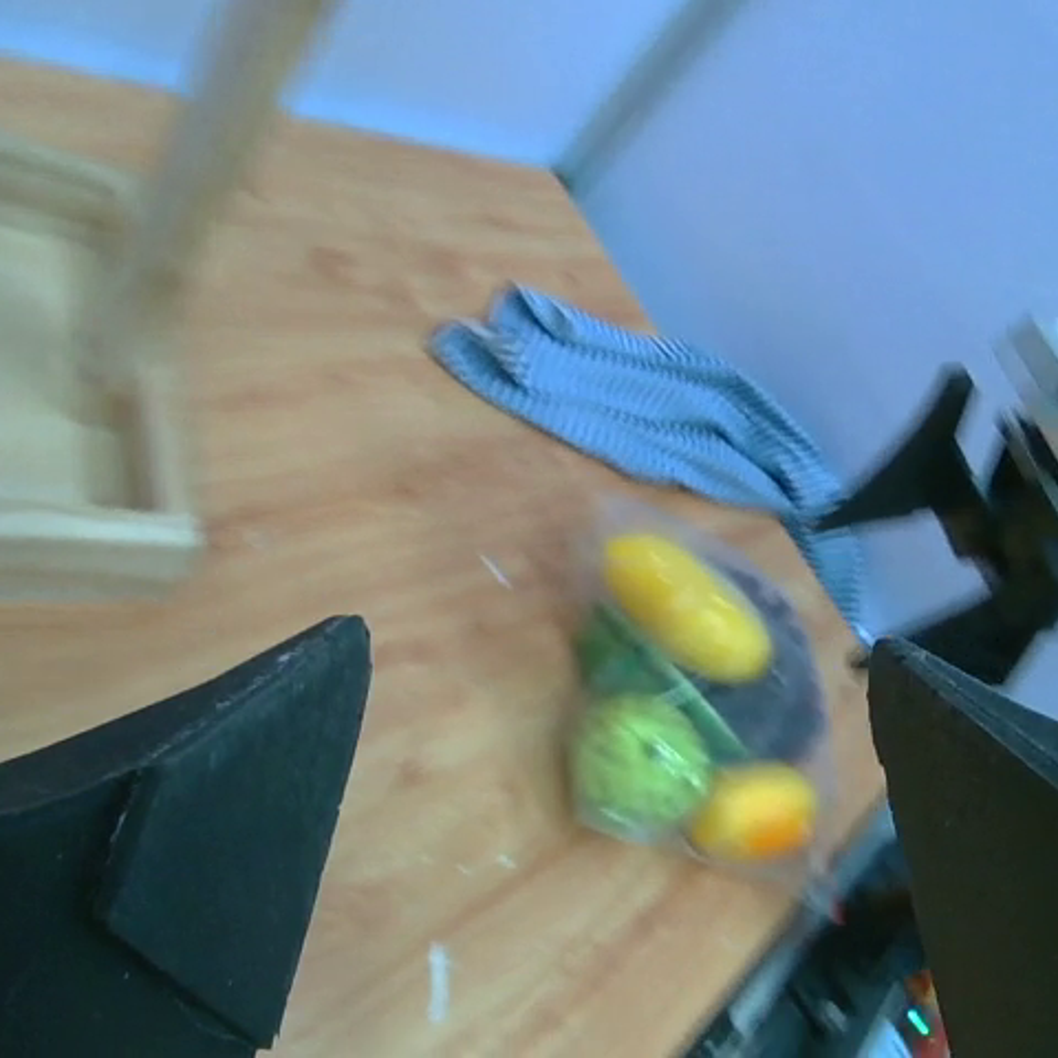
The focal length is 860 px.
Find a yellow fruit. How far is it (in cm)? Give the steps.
Location: (671, 594)
Opposite edges: (614, 538), (758, 675)
Span in the image = √((758 − 614)² + (675 − 538)²) = 199 px
Real span ≈ 12.1 cm
Distance from the camera = focal length × real span / span in the image = 860 × 12.1 / 199 = 52.3 cm
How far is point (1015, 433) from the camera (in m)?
0.434
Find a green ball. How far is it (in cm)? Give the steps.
Location: (640, 770)
Opposite edges: (642, 695), (642, 836)
Span in the image = 836 − 695 = 141 px
Real span ≈ 7.7 cm
Distance from the camera = focal length × real span / span in the image = 860 × 7.7 / 141 = 47.0 cm
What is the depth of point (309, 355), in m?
0.552
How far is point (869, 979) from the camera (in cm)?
57.9
